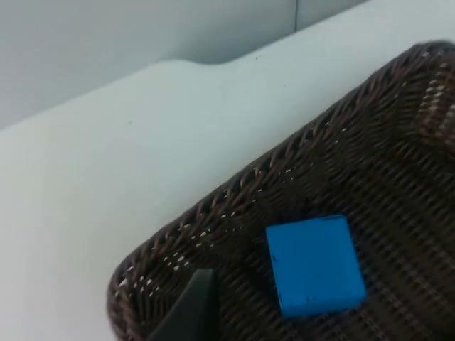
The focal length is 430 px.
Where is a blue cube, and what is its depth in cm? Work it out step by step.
Pixel: (315, 266)
Edge pixels: (273, 274), (357, 258)
Apparent size = sqrt((357 - 273)^2 + (274 - 258)^2) = 86 px
True size ≈ 5.0 cm
Depth = focal length * true size / apparent size = 430 * 5.0 / 86 = 25.0 cm
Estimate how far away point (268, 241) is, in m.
0.265
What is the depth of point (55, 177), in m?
0.368
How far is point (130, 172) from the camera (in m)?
0.362
